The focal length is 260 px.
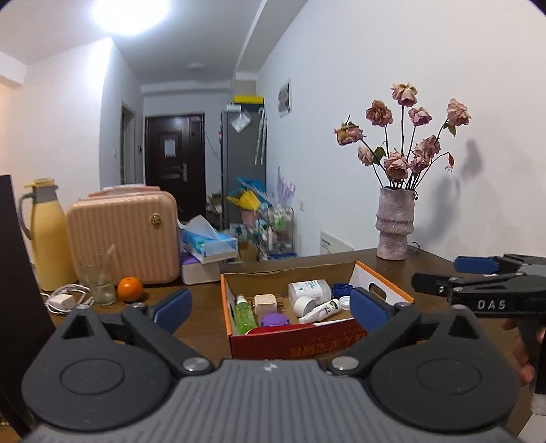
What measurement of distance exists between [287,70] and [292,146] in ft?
2.649

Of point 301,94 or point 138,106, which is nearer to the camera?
point 301,94

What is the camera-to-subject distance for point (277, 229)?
7.370 ft

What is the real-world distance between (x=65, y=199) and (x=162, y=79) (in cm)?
274.0

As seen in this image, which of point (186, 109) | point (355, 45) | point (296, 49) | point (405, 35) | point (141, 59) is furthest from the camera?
point (186, 109)

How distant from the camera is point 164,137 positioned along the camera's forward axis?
166.97 inches

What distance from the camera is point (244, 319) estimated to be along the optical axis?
0.433m

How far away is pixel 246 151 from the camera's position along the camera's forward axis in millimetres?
3076

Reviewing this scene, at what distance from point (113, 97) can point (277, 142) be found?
2.150m

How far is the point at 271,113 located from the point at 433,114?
2292 millimetres

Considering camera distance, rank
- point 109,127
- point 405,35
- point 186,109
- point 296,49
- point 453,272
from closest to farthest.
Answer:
point 453,272, point 405,35, point 296,49, point 109,127, point 186,109

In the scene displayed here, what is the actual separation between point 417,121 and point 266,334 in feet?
2.007

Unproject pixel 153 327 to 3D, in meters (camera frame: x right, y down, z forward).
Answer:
(-0.040, 0.034, 0.075)

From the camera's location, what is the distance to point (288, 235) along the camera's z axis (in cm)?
235.5

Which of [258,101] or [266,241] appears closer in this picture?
[266,241]

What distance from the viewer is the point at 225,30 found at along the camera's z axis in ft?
7.502

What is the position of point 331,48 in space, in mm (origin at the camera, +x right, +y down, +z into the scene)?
(395, -1193, 1359)

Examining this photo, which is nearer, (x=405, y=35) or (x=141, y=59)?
(x=405, y=35)

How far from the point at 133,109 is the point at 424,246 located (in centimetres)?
428.2

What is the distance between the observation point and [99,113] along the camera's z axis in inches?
80.98

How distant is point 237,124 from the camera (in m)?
2.958

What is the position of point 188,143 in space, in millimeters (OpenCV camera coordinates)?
(-1556, -1559, 4402)

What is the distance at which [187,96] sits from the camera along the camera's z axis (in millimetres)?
4163
